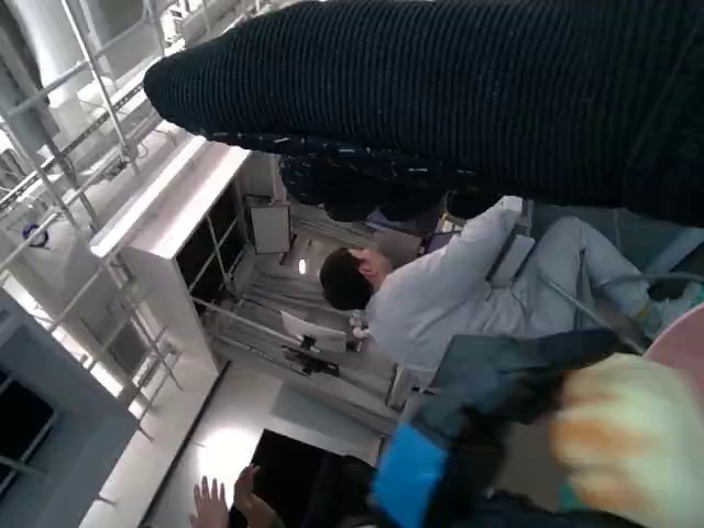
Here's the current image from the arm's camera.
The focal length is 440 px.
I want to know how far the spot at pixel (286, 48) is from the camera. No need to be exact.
11 cm
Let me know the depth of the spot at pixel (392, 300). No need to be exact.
112 cm
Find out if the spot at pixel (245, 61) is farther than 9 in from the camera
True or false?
false
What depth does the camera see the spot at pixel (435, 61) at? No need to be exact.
10 cm
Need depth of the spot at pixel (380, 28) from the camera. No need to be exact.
11 cm
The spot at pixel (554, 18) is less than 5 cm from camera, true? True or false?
false
